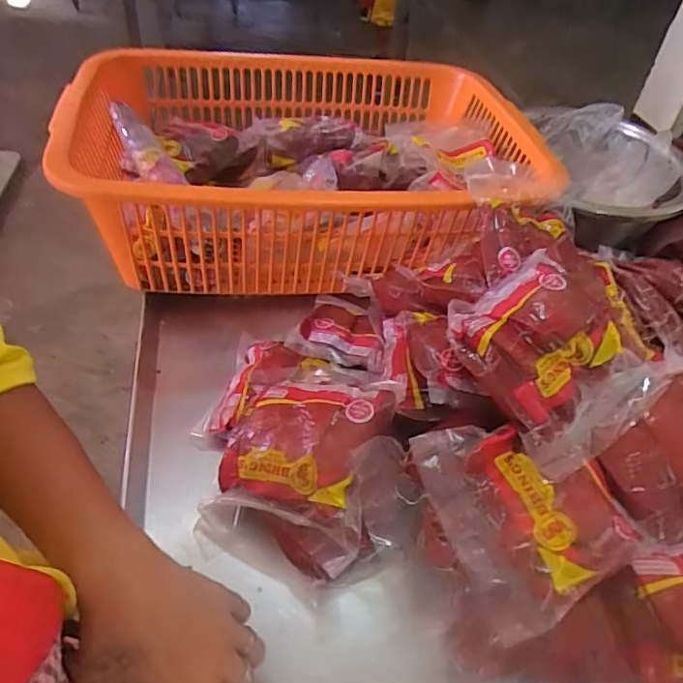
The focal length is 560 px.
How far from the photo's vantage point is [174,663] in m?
0.306

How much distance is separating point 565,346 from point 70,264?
1852mm

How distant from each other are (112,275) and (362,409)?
1607 millimetres

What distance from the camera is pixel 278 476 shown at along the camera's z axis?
422 millimetres

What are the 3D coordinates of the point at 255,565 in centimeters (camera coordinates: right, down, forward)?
(-6.8, 17.8, 44.1)

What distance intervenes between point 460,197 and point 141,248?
0.329 metres

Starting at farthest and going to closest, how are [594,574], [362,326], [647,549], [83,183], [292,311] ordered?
[292,311], [362,326], [83,183], [647,549], [594,574]

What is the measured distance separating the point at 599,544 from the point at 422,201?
328 mm

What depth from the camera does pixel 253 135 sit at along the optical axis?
2.377ft

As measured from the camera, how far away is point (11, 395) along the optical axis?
360mm

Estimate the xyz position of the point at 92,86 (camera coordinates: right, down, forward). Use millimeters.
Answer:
(-300, -307, 668)

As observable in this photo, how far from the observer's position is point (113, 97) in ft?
2.167

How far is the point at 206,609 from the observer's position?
1.096ft

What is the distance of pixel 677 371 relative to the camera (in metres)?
0.476

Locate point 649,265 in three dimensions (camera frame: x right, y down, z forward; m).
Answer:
(0.339, -0.084, 0.610)

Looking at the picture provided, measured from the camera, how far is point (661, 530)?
1.382ft

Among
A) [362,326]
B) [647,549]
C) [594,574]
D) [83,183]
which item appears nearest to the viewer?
[594,574]

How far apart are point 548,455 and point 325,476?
163 millimetres

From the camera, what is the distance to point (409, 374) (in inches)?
19.49

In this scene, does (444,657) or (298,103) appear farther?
(298,103)

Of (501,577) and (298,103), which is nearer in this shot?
(501,577)

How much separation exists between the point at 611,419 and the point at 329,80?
1.931 ft

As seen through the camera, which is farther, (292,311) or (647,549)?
(292,311)
